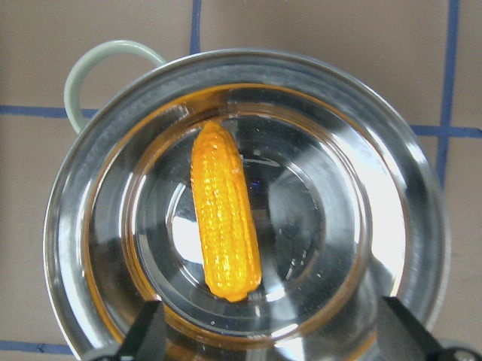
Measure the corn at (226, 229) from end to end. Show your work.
Real size ≈ 14.0 cm
Opposite edges: (211, 121), (237, 301)
Size in pixels = sqrt((237 - 211)^2 + (301 - 121)^2) = 182 px
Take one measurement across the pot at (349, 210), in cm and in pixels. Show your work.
Real size ≈ 23.9 cm
Opposite edges: (49, 199), (442, 205)
Size in pixels = sqrt((442 - 49)^2 + (205 - 199)^2) = 393 px
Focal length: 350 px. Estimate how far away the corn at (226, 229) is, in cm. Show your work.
Depth = focal length * real size / size in pixels = 350 * 14.0 / 182 = 26.9 cm
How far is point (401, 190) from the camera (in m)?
0.22
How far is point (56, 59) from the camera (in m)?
0.34
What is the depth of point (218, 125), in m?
0.27
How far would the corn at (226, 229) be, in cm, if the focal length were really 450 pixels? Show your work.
Depth = focal length * real size / size in pixels = 450 * 14.0 / 182 = 34.6 cm
